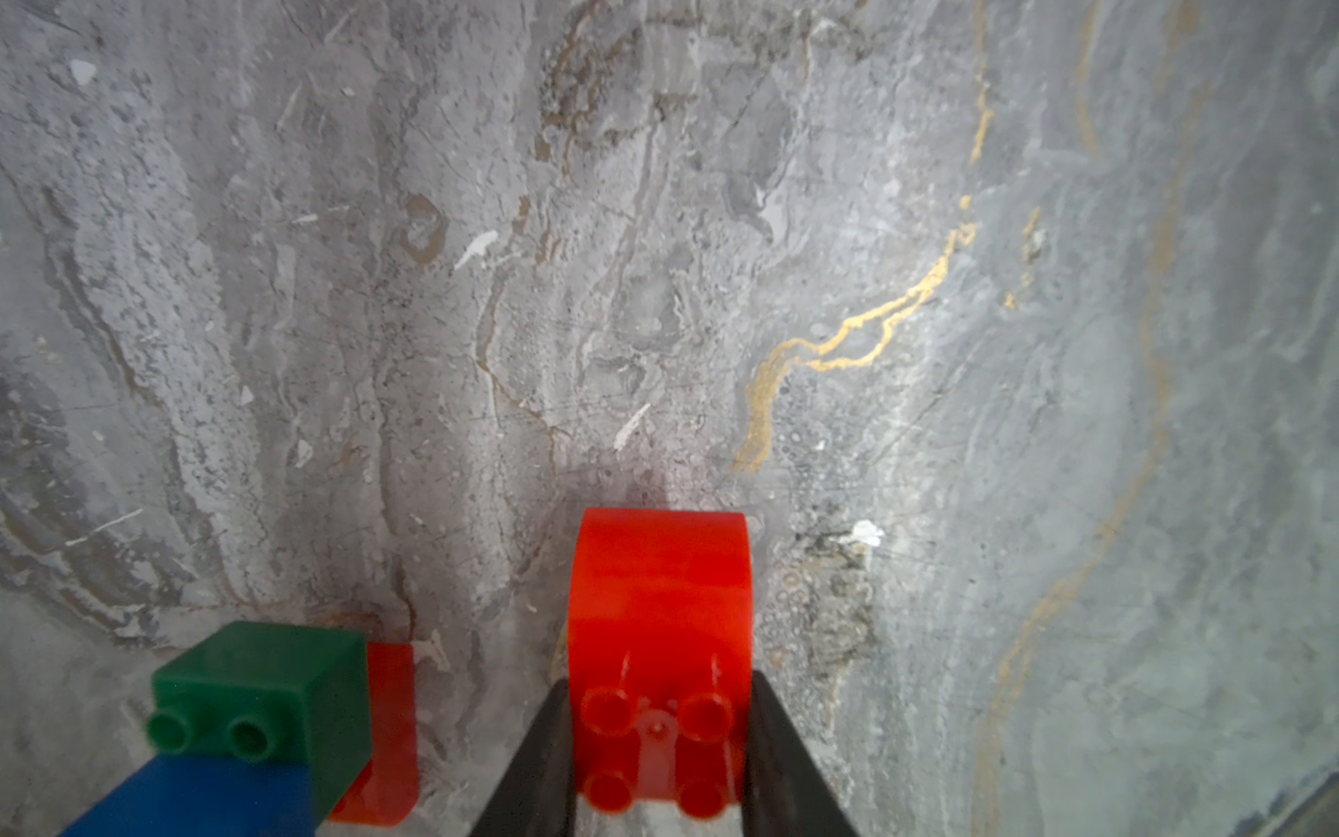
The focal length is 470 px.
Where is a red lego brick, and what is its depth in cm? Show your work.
Position in the image: (681, 600)
Edges: (568, 661), (750, 666)
Apparent size = √((750 - 568)² + (666 - 661)²) = 182 px
True size ≈ 3.1 cm
Distance = focal length · true size / apparent size = 470 · 3.1 / 182 = 8.0 cm
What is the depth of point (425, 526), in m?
0.124
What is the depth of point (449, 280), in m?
0.114
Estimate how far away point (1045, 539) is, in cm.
11.9
